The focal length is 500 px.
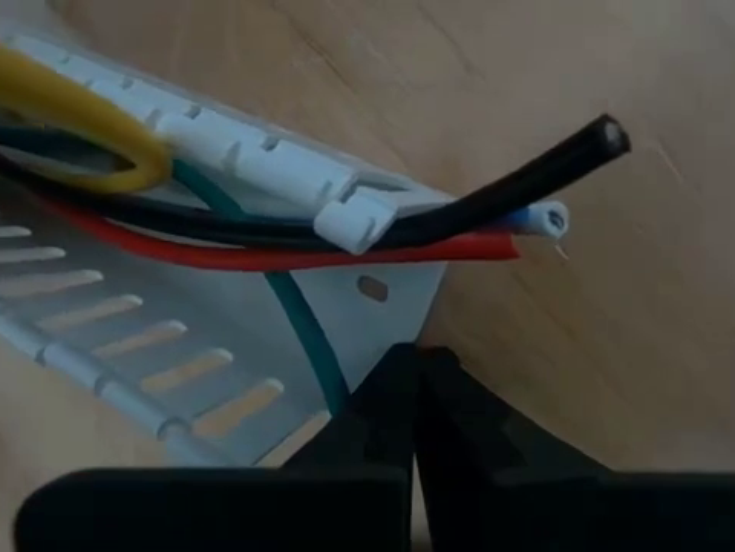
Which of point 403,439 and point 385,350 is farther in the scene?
point 385,350

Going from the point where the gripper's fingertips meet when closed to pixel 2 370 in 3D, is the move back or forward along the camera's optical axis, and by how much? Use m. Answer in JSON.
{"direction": "forward", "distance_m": 0.072}

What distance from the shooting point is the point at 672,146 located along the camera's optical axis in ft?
0.275

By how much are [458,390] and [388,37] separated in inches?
2.85

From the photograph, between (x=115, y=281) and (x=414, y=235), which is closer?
(x=414, y=235)

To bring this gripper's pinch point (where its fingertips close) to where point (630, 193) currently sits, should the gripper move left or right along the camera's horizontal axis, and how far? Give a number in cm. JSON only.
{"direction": "right", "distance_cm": 3.6}

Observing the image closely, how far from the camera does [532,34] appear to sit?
0.091m

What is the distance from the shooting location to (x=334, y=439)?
0.064 meters

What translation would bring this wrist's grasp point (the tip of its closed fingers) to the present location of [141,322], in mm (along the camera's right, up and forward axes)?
(-63, 8, 6)

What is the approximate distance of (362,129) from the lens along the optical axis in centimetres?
10.8

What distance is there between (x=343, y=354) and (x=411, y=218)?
0.047m

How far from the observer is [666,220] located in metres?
0.085

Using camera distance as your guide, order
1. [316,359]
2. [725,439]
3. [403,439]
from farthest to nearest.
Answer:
[316,359]
[725,439]
[403,439]

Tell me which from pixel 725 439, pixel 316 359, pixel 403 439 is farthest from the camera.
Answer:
pixel 316 359

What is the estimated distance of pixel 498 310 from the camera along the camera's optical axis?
100 mm

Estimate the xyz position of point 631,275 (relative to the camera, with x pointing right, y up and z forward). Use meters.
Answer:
(0.047, 0.000, 0.089)

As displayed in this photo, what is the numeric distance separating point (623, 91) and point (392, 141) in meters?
0.044

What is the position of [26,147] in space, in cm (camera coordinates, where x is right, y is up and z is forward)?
(-7.8, 2.9, 11.3)

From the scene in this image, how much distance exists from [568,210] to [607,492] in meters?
0.067

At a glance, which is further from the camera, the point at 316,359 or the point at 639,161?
the point at 316,359

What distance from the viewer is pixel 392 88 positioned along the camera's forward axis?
10.4cm

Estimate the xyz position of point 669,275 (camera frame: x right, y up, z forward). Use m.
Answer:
(0.053, 0.000, 0.086)

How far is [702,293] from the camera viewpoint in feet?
0.276

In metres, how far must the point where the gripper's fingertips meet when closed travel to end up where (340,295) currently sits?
0.022

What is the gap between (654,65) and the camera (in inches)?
3.28
